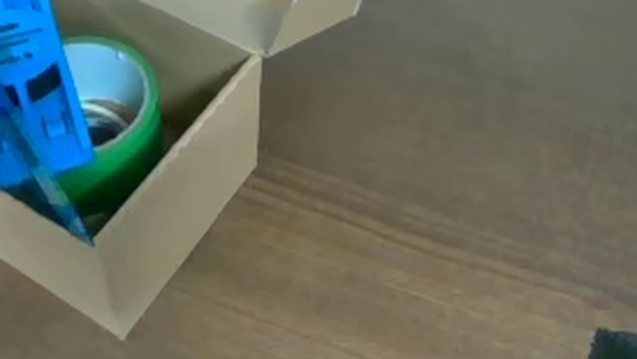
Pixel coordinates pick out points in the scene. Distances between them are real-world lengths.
The distance separating the spot at pixel column 105, row 31 and the spot at pixel column 339, row 47 is roughly 17.4 cm.
Looking through the camera, the spot at pixel column 610, row 230 is about 46.7 cm away.
Between the spot at pixel column 621, row 198 and the spot at pixel column 209, row 348, the distance is 26.4 cm.
